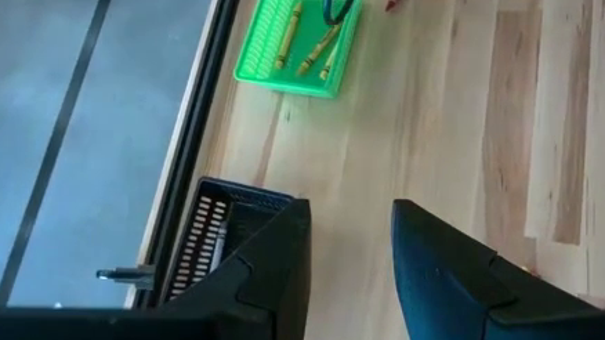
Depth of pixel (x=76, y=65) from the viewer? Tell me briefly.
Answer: Pixel (x=76, y=65) sits 1.95m from the camera.
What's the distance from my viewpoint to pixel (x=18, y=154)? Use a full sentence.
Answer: Relative to the camera, pixel (x=18, y=154) sits at a depth of 1.94m.
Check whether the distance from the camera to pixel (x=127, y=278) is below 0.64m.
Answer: yes
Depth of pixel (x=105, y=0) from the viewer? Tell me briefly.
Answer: By my estimate, pixel (x=105, y=0) is 1.99m from the camera.
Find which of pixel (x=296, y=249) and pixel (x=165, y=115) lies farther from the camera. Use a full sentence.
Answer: Looking at pixel (x=296, y=249) and pixel (x=165, y=115), the one further back is pixel (x=165, y=115).
